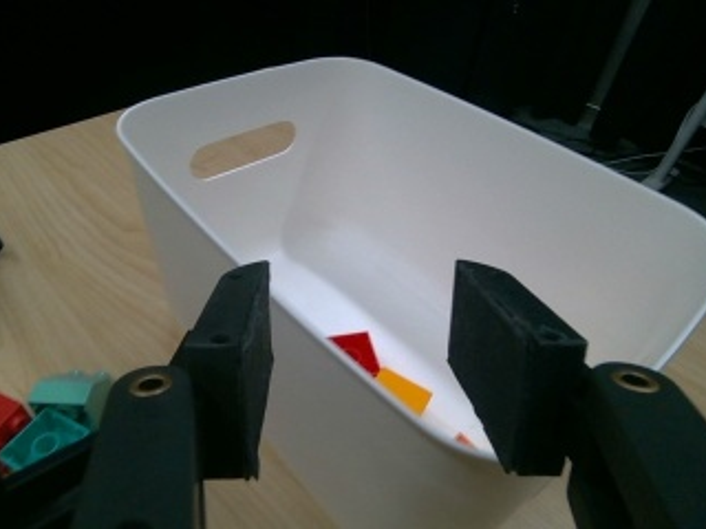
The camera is 27cm above the tabletop.
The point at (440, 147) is 12cm above the tabletop.
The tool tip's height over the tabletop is 19cm.
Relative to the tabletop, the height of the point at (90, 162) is 0cm.
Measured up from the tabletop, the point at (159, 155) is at 12cm.
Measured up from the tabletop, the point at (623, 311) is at 9cm.
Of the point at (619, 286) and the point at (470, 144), the point at (470, 144) is higher.
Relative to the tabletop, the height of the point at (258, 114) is 12cm.
